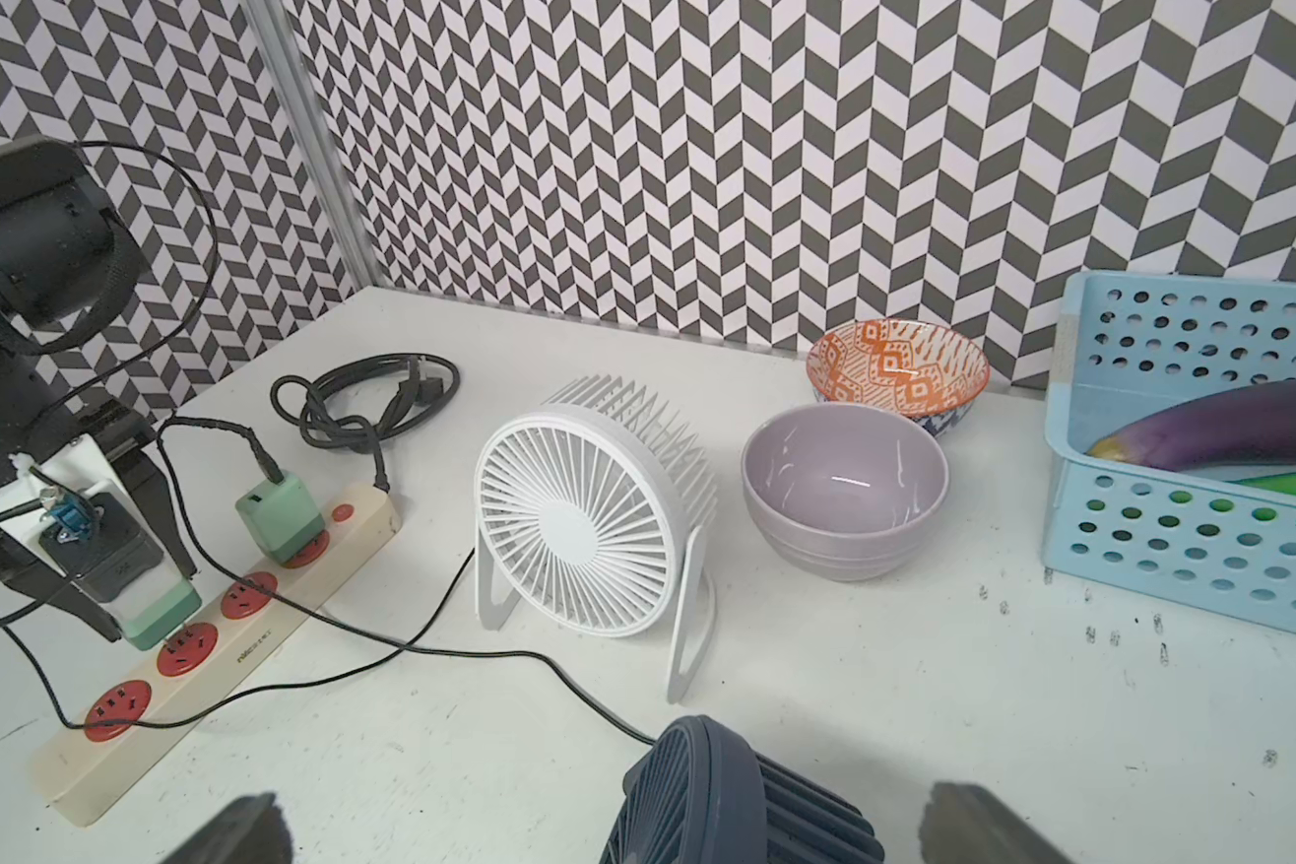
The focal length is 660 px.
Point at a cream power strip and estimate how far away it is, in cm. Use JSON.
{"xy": [85, 766], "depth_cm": 36.0}
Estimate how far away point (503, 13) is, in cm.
57.8
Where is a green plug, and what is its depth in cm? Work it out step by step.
Position in the image: (275, 508)
Edge pixels: (260, 483), (303, 548)
Size in the image = sqrt((303 - 260)^2 + (548 - 483)^2) = 78 px
Actual size ≈ 5.1 cm
Depth = focal length * actual size / size in the image = 660 * 5.1 / 78 = 43.2 cm
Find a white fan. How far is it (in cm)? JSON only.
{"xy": [597, 496], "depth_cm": 32.3}
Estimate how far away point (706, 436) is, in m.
0.522
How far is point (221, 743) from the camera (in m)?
0.383
